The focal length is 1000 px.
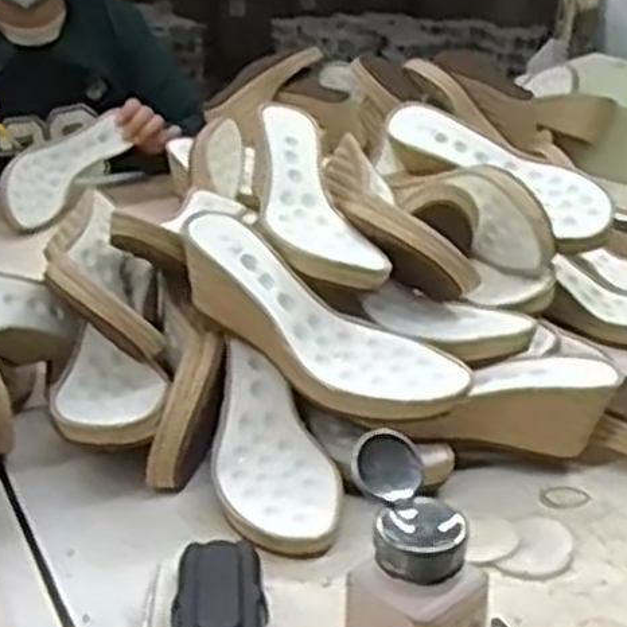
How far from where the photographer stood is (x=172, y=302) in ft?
2.618

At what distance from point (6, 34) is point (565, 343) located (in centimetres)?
104.9

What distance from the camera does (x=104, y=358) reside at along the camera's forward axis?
761 mm

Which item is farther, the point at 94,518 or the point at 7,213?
the point at 7,213

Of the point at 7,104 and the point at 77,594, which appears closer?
the point at 77,594

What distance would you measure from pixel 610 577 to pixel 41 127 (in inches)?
45.81

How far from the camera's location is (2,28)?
149.9 centimetres

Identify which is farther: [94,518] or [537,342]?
[537,342]

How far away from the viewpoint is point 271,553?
628 millimetres

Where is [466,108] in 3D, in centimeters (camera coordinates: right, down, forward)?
(20.8, -28.0, 137.7)

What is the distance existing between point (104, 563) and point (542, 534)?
0.913ft

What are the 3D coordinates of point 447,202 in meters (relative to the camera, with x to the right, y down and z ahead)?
(0.111, -0.092, 0.836)

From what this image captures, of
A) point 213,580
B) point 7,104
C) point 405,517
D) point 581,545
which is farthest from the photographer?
point 7,104

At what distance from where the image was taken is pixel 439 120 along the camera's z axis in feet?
3.051

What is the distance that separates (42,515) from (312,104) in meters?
0.806

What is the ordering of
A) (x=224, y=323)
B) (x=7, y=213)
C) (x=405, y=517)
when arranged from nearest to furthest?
(x=405, y=517)
(x=224, y=323)
(x=7, y=213)

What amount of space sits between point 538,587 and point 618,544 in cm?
7.2

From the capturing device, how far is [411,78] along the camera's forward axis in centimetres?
136.1

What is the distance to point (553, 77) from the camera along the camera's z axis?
149.1 cm

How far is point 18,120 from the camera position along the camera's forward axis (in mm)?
1514

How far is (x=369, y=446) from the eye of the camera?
460 mm

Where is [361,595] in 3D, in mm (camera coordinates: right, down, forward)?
(21, 126, 445)

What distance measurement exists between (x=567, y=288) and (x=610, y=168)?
1.773 feet
